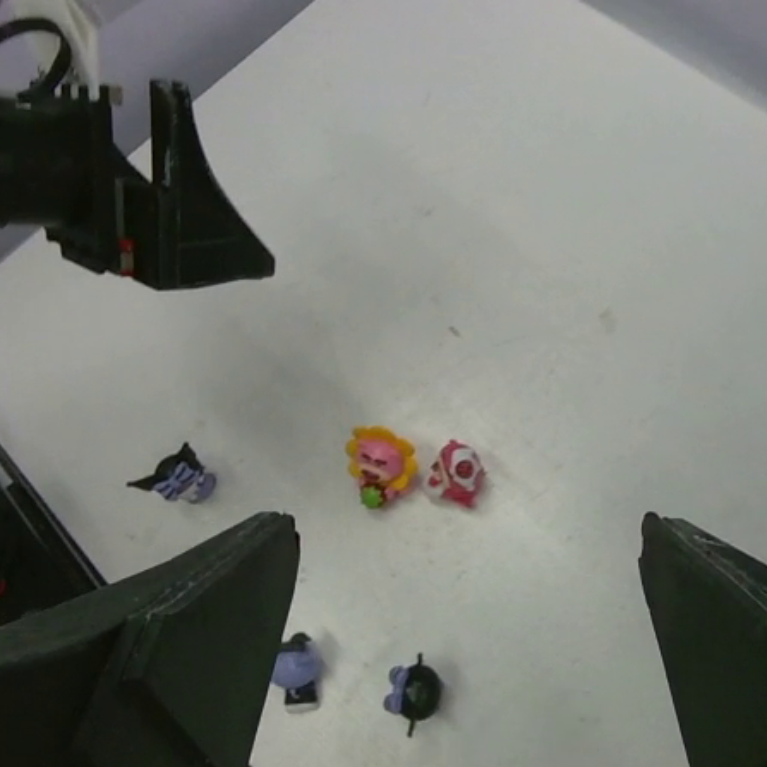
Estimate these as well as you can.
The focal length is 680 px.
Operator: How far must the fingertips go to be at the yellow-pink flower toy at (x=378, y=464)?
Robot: 13.9 inches
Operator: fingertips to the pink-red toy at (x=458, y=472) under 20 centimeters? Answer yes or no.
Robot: No
